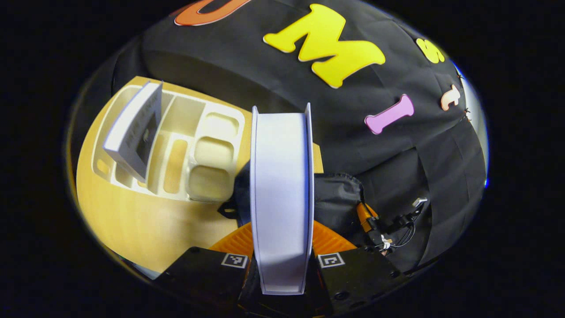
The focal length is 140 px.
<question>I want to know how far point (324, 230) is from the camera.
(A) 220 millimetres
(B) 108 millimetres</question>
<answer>(B)</answer>
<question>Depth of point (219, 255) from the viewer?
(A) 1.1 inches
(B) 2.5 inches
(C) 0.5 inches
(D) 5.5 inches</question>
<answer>(B)</answer>
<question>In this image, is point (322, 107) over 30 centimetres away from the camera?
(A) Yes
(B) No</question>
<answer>(A)</answer>
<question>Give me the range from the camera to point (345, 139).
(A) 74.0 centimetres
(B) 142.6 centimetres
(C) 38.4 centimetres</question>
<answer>(A)</answer>
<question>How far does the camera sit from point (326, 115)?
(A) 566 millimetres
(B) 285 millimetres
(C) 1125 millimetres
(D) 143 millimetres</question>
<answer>(A)</answer>
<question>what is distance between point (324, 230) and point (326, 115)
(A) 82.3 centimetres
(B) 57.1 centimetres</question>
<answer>(B)</answer>
